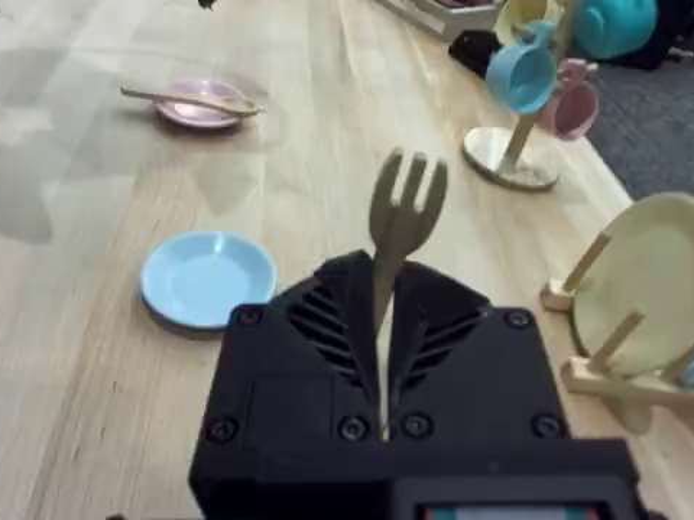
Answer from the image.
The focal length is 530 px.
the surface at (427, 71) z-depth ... 65.6 cm
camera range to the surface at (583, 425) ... 30.2 cm
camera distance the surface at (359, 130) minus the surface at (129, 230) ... 15.4 cm
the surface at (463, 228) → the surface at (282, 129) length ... 19.1 cm
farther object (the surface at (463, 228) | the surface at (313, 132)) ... the surface at (313, 132)
